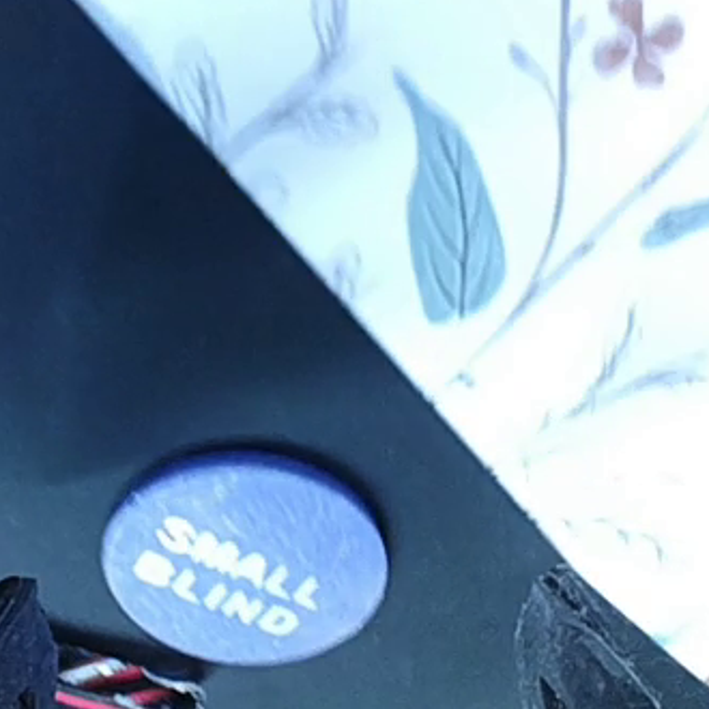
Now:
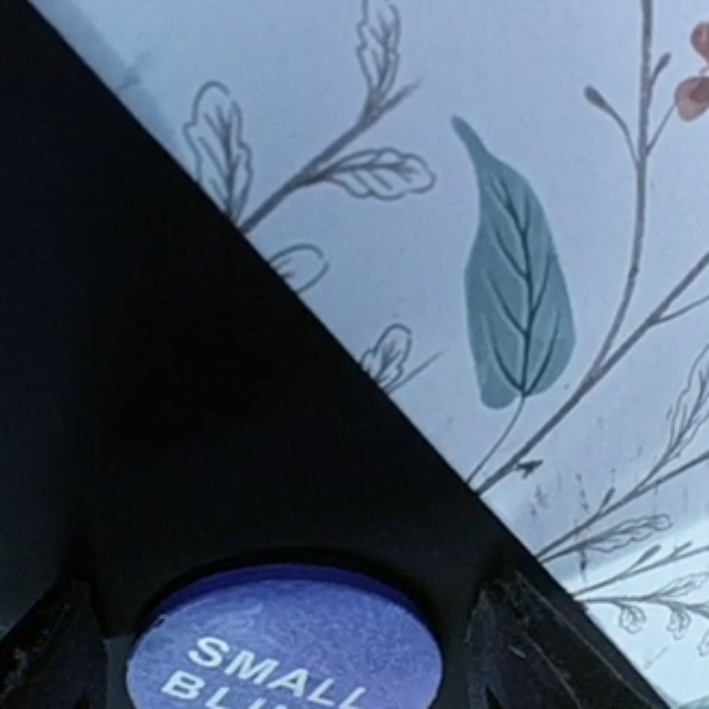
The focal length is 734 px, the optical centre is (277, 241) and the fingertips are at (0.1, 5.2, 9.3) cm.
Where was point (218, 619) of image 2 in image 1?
[183, 500]
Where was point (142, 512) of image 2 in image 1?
[130, 405]
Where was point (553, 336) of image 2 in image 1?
[486, 263]
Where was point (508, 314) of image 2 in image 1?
[445, 242]
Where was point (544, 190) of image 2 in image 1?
[474, 134]
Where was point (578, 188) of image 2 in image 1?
[505, 132]
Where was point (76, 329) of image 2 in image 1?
[81, 244]
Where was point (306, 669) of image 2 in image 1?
[262, 556]
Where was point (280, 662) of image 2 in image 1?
[239, 547]
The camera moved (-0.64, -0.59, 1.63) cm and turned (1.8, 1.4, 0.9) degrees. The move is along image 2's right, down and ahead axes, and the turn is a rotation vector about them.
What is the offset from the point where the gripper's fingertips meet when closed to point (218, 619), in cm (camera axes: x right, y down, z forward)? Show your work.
In image 1: (183, 500)
Lens distortion: too large to triangulate
Depth by eye ≈ 8.9 cm
Right of the camera ≈ -0.8 cm
Down from the camera ≈ 5.1 cm
From the fingertips = (right, down, depth) - fingertips = (-0.8, 5.1, 8.9) - (0.1, 5.2, 9.3) = (-0.9, -0.1, -0.4) cm
Would closing now pinch that exact spot? yes
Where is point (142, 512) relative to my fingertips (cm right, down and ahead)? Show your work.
In image 1: (130, 405)
Lens distortion: too large to triangulate
Depth by eye ≈ 8.7 cm
Right of the camera ≈ -1.7 cm
Down from the camera ≈ 3.4 cm
From the fingertips = (right, down, depth) - fingertips = (-1.7, 3.4, 8.7) - (0.1, 5.2, 9.3) = (-1.8, -1.8, -0.6) cm
Would closing now pinch that exact spot? no
